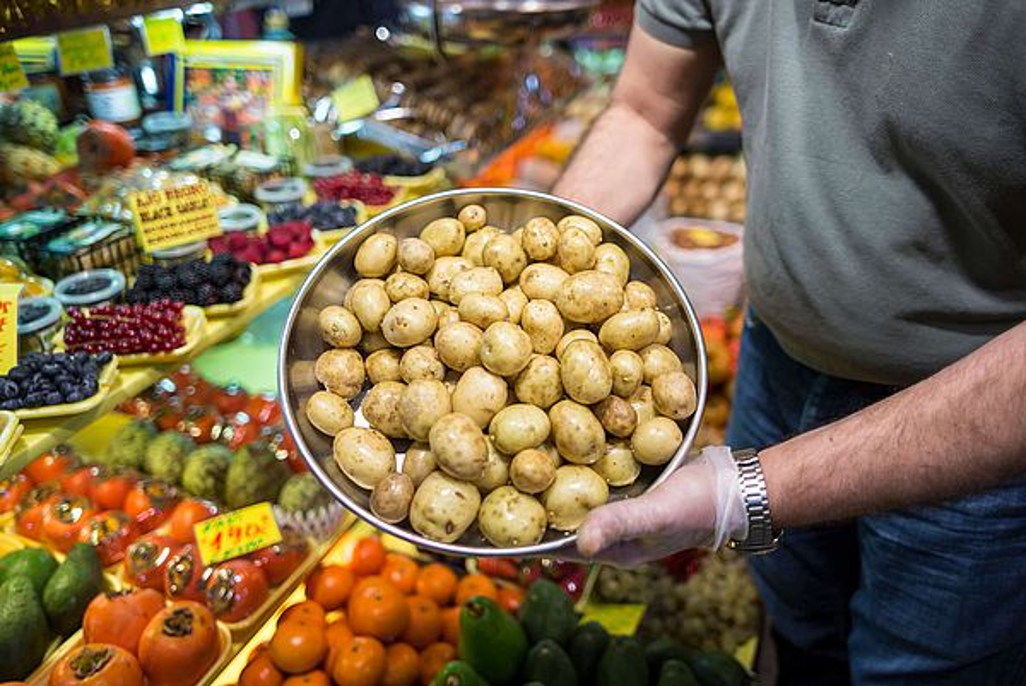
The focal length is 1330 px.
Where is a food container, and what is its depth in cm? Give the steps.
Position in the image: (406, 226)
Endpoints: (279, 377), (693, 312)
Apparent size = sqrt((693 - 279)^2 + (377 - 312)^2) = 419 px
Real size ≈ 31.0 cm
Depth = focal length * real size / apparent size = 1330 * 31.0 / 419 = 98.4 cm
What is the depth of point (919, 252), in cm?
99.0
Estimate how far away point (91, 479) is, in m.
1.21
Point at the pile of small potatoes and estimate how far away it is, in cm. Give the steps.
Position in the image: (498, 377)
Endpoints: (317, 377), (686, 377)
Apparent size = 686 - 317 = 369 px
Real size ≈ 25.8 cm
Depth = focal length * real size / apparent size = 1330 * 25.8 / 369 = 93.0 cm
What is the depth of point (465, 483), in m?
0.89
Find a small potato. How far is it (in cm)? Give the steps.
Position in the image: (443, 507)
Endpoints: (414, 527), (476, 488)
Apparent size = sqrt((476 - 414)^2 + (527 - 488)^2) = 73 px
Real size ≈ 4.8 cm
Depth = focal length * real size / apparent size = 1330 * 4.8 / 73 = 87.5 cm
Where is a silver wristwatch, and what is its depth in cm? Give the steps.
Position in the image: (754, 505)
Endpoints: (748, 450), (760, 551)
Apparent size = sqrt((760 - 748)^2 + (551 - 450)^2) = 102 px
Real size ≈ 6.8 cm
Depth = focal length * real size / apparent size = 1330 * 6.8 / 102 = 88.7 cm
